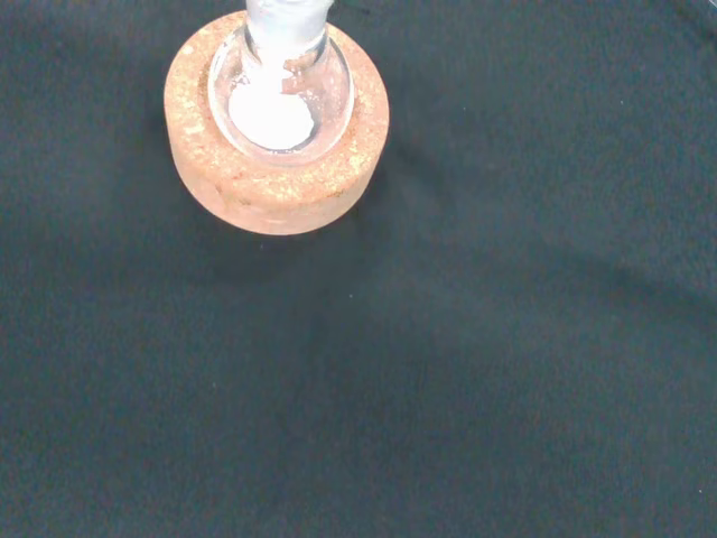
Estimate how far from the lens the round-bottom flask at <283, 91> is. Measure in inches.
8.9 inches.
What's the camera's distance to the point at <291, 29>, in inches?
7.6 inches.
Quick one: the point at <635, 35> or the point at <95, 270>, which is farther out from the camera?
The point at <635, 35>.
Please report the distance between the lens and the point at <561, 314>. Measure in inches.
10.6 inches.
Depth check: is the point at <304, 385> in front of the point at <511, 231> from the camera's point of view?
Yes.
